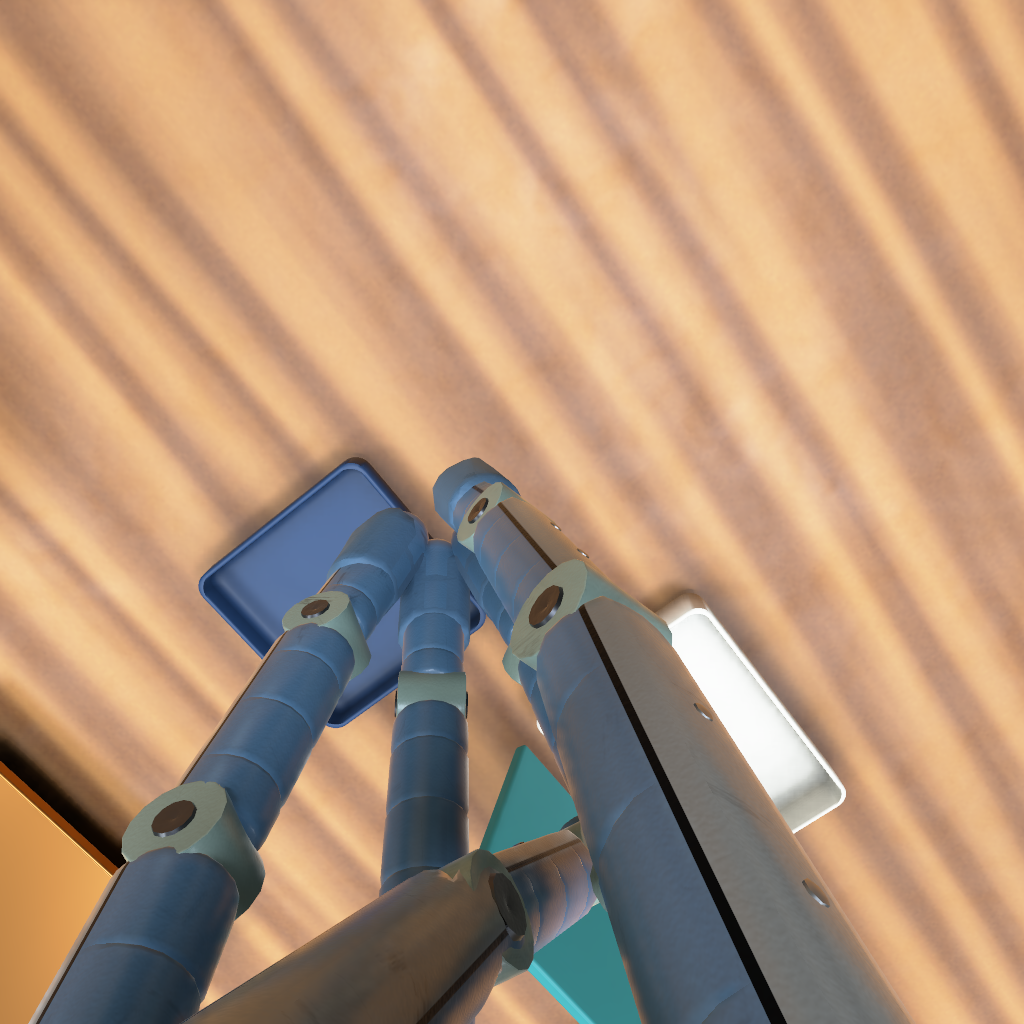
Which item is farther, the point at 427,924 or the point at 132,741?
the point at 132,741

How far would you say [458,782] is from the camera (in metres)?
0.14

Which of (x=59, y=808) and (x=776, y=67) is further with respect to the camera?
(x=59, y=808)

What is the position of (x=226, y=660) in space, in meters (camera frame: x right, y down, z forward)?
(-0.171, 0.089, 0.502)

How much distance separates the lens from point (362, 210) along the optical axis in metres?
0.43

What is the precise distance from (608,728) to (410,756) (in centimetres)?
7.8

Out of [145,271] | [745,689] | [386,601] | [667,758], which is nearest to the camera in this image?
[667,758]

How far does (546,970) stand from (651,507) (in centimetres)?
24.2

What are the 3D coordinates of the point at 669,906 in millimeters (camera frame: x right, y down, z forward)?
(10, 26, 54)

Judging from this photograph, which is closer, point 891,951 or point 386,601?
point 386,601

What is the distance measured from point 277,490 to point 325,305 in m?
0.11

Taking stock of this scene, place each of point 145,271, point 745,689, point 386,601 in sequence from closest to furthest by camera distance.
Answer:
point 386,601 → point 145,271 → point 745,689

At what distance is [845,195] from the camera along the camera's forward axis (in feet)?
1.41

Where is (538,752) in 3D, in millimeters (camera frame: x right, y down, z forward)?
(16, 150, 521)

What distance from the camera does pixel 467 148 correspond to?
16.59 inches

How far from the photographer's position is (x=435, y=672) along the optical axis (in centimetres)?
15.8

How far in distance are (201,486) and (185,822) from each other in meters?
0.39

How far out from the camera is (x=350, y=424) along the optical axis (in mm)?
461

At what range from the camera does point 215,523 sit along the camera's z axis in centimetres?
47.7

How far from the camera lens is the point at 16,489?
0.47 meters

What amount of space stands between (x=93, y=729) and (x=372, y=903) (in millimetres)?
504

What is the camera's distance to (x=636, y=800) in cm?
6.3

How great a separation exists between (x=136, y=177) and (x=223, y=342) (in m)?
0.09
